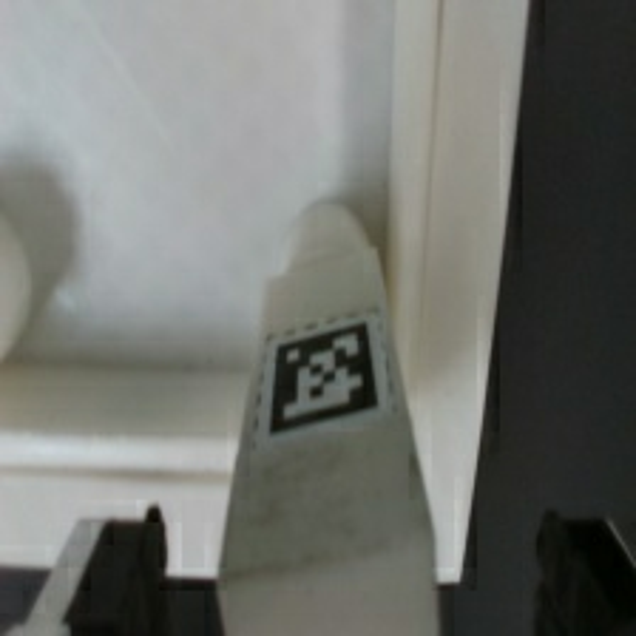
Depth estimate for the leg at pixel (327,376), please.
About 3.4 in.
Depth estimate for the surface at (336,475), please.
About 2.8 in.
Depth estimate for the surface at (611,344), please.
About 6.2 in.
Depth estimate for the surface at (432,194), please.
About 4.6 in.
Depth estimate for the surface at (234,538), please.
About 2.6 in.
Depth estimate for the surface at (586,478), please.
About 6.7 in.
